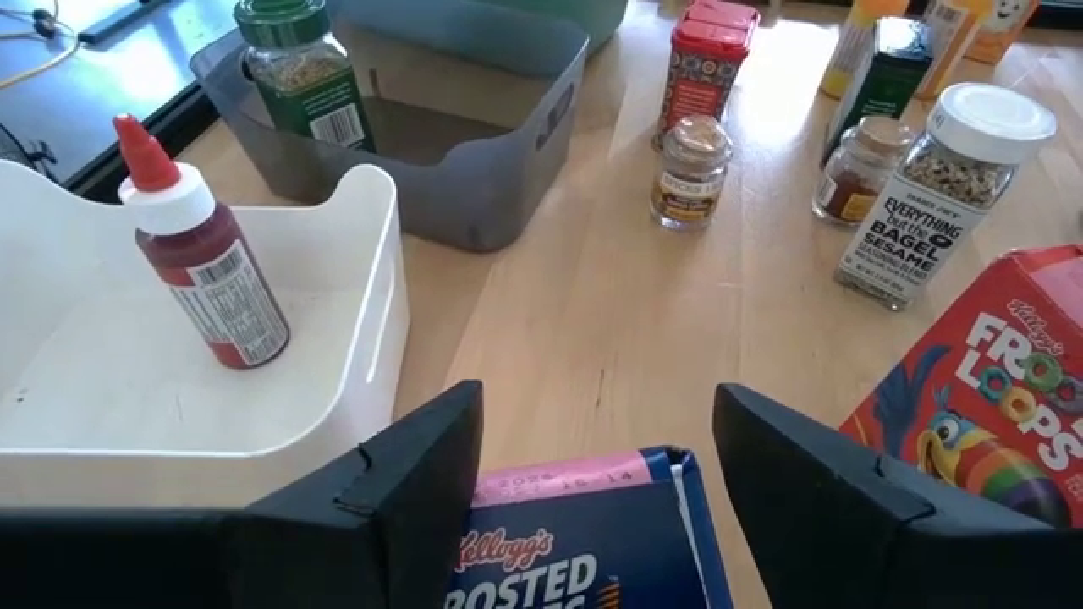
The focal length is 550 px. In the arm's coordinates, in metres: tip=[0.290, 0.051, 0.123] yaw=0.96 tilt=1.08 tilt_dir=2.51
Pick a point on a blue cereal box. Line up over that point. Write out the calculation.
Blue cereal box: at (576, 542)
Going straight down, the gripper lands at: (560, 592)
Gap right in the image ≈ -0.005 m, ignoring height (the point only appears right of the landing spot because of the viewpoint)
Gap up in the image ≈ -0.024 m, ignoring height (the point only appears above the landing spot because of the viewpoint)
Image right, in the arm's axes = (cos(yaw), sin(yaw)) = (cos(0.96), sin(0.96)) = (0.574, 0.819)
Image up, in the arm's axes = (-sin(yaw), cos(yaw)) = (-0.819, 0.574)
Move = gap right × image right + gap up × image up = -0.005 × (0.574, 0.819) + (-0.024) × (-0.819, 0.574) = (0.017, -0.018) m
New position = tip + move = (0.290, 0.051) + (0.017, -0.018) = (0.307, 0.033) m
Length of the move = √(0.017² + (-0.018)²) = 0.025 m
Lined up already (within 0.02 m)? 0.025 ≥ 0.02, so no
